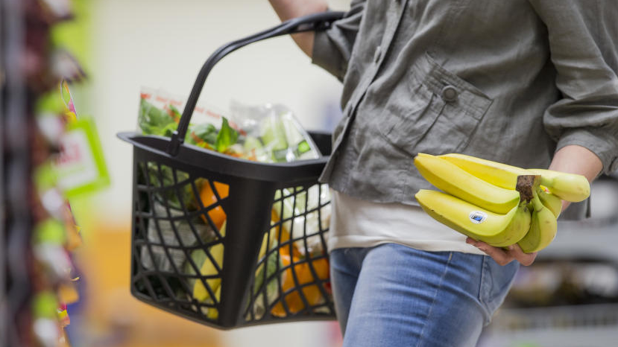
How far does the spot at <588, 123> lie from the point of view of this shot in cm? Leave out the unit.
165

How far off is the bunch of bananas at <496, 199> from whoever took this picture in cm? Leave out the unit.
156

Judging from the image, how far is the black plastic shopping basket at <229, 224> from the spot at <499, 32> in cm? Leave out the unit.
44

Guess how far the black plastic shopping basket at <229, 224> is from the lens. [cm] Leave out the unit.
177

